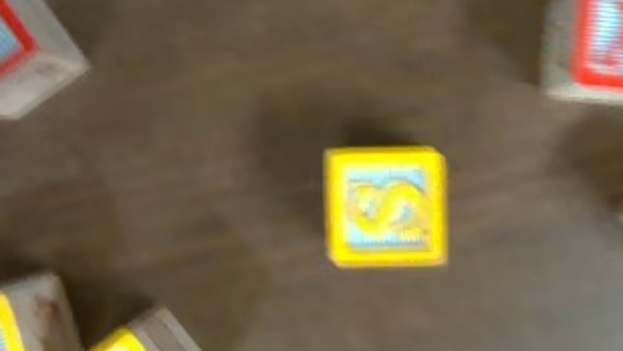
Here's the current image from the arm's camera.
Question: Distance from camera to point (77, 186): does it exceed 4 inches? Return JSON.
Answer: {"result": true}

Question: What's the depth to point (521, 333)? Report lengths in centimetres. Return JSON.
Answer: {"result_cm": 20.4}

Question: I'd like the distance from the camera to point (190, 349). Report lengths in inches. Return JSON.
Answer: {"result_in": 8.2}

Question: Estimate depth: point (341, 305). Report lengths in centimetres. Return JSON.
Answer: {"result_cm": 20.9}

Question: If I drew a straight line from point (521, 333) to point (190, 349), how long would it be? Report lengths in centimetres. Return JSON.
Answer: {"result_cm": 10.4}

